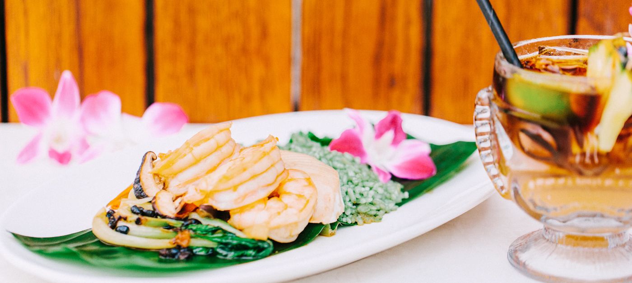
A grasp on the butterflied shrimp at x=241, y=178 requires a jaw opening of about 3 centimeters.
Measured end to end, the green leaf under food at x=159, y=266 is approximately 26 centimeters.
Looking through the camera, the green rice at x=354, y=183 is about 56 centimeters away.
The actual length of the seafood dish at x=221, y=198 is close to 15 centimeters.
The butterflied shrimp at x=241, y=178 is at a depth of 47 centimeters.
